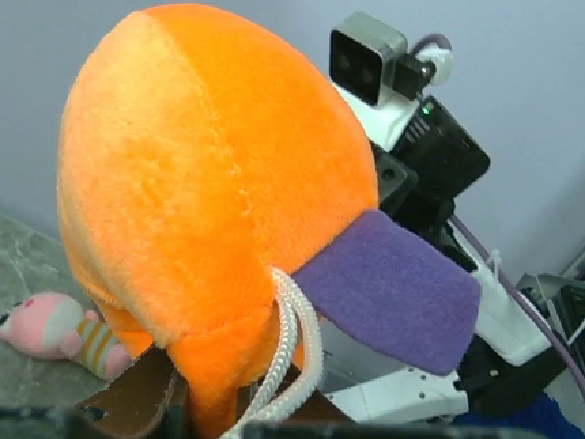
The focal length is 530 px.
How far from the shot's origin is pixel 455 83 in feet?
2.28

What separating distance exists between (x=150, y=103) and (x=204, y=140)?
1.3 centimetres

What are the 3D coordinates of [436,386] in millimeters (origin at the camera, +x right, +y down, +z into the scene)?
(159, 187, 596)

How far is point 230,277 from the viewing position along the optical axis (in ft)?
0.31

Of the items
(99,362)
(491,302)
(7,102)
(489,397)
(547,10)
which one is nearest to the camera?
(491,302)

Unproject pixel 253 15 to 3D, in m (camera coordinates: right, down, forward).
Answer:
(-0.052, -0.267, 0.714)

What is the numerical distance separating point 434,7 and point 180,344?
65.8 cm

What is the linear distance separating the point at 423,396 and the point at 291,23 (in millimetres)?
488

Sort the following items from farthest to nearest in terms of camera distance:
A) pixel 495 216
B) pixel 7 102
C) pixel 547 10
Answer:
pixel 7 102, pixel 495 216, pixel 547 10

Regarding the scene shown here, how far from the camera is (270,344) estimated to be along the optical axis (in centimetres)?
9.4

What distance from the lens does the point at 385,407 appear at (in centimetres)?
59.5

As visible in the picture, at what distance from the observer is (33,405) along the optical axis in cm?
67.1

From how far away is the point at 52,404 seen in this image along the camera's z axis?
68.1cm

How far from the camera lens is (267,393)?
0.274ft

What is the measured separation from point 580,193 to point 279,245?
2.388ft

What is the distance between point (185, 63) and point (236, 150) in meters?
0.02

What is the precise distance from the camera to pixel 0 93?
86.5 centimetres

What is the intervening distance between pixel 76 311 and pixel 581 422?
0.86 m

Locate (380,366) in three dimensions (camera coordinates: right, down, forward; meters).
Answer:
(0.155, 0.261, 0.946)

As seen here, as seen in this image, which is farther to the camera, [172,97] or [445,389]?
[445,389]

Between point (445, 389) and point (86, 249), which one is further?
point (445, 389)

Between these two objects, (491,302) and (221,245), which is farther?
(491,302)

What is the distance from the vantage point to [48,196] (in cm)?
94.4
